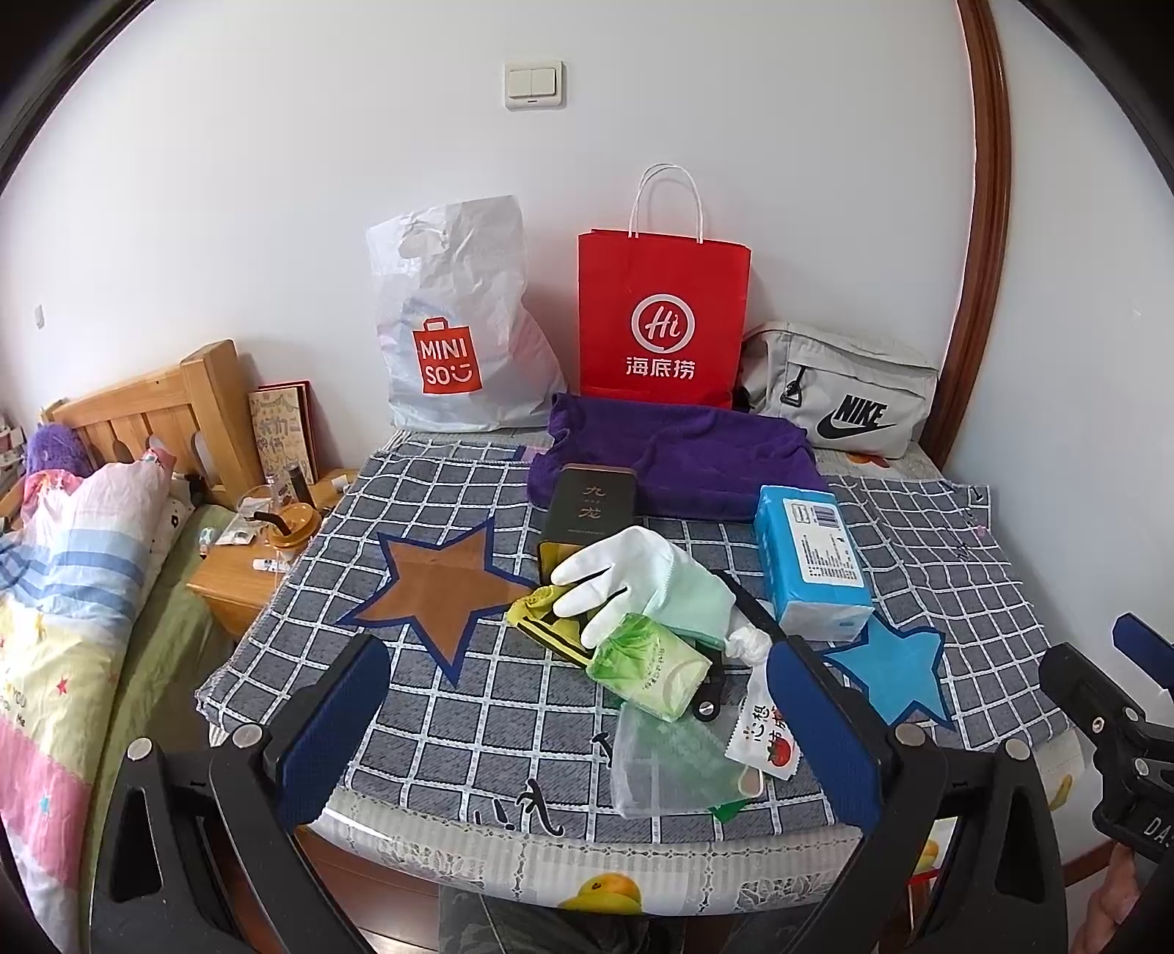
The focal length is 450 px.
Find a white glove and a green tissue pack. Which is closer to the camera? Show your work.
White glove: pixel (632, 573), depth ≈ 36.3 cm
Green tissue pack: pixel (654, 668), depth ≈ 29.8 cm
Depths: 29.8 < 36.3
Closer to the camera: green tissue pack
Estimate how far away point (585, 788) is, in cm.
26.6
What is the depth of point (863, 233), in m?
0.534
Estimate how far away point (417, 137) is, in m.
0.491
